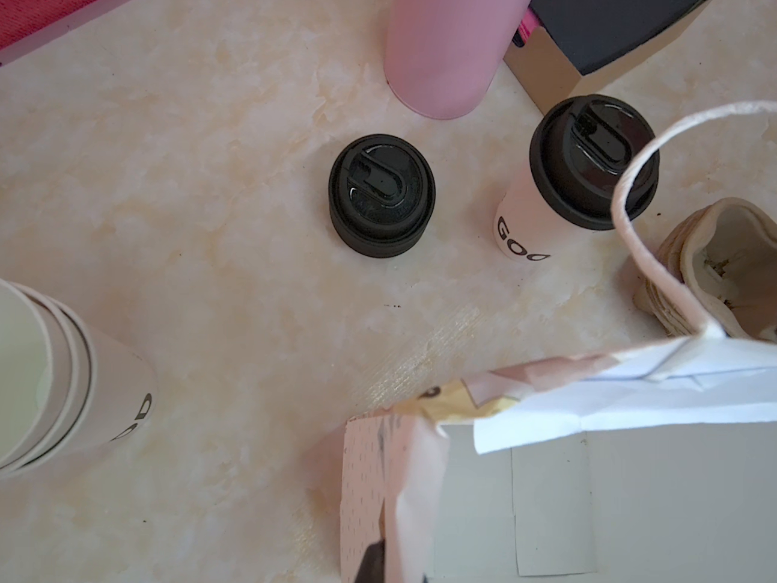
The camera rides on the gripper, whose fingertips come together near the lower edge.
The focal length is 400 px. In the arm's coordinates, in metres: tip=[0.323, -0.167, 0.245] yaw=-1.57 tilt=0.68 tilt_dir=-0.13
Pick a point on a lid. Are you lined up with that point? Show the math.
Lid: at (594, 159)
Where the gripper would land if lowered straight down: (356, 465)
Offset right in the picture ≈ 0.146 m
Offset up in the picture ≈ 0.183 m
Picture right, in the arm's axes = (cos(yaw), sin(yaw)) = (cos(-1.57), sin(-1.57)) = (0.001, -1.000)
Picture up, in the arm's axes = (-sin(yaw), cos(yaw)) = (1.000, 0.001)
Move = offset right × picture right + offset up × picture up = 0.146 × (0.001, -1.000) + 0.183 × (1.000, 0.001) = (0.183, -0.146) m
New position = tip + move = (0.323, -0.167) + (0.183, -0.146) = (0.506, -0.313) m
Distance to move = √(0.183² + (-0.146)²) = 0.234 m
Lined up (within 0.02 m)? 0.234 ≥ 0.02, so no
